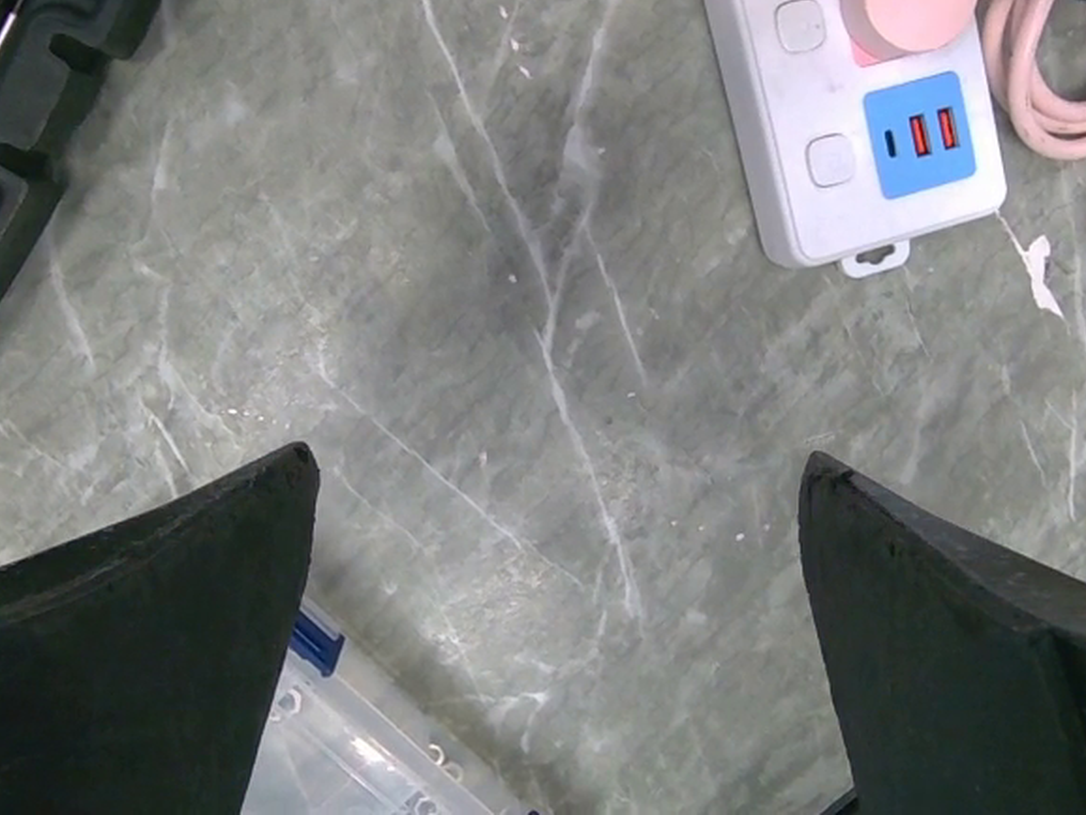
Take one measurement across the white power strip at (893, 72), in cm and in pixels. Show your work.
Actual size ≈ 8.1 cm
Edges: (730, 104), (981, 55)
Apparent size = √((981 − 730)² + (104 − 55)²) = 256 px
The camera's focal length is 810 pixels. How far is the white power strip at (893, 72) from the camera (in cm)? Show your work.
Depth = focal length × actual size ÷ apparent size = 810 × 8.1 ÷ 256 = 25.6 cm
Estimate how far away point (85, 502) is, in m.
0.262
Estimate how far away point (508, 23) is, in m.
0.262
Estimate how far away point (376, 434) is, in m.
0.274
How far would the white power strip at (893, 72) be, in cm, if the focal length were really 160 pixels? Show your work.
Depth = focal length × actual size ÷ apparent size = 160 × 8.1 ÷ 256 = 5.1 cm
